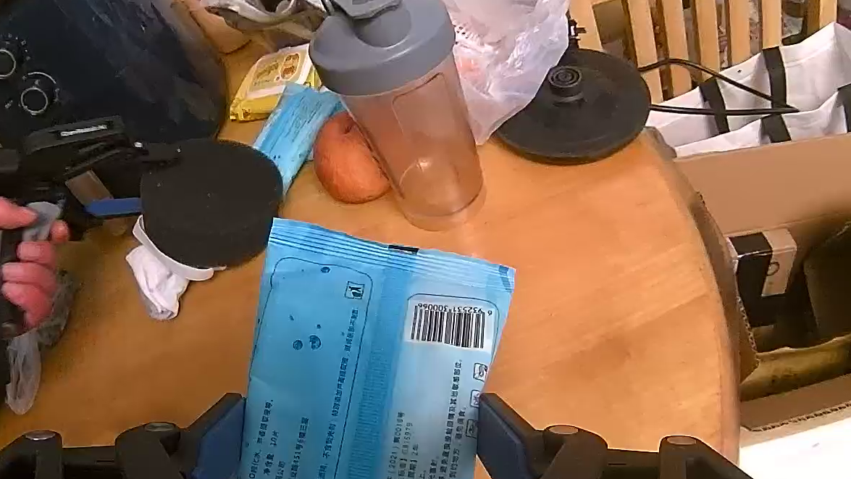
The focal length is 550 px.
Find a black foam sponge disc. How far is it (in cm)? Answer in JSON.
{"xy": [210, 207], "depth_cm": 42.5}
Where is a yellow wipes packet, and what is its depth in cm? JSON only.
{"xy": [282, 67], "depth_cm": 55.6}
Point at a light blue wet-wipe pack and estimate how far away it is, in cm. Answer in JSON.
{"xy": [375, 341], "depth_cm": 14.5}
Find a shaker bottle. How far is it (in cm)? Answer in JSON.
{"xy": [383, 47], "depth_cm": 28.1}
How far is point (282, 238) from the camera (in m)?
0.155
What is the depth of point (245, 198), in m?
0.439
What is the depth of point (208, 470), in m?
0.106
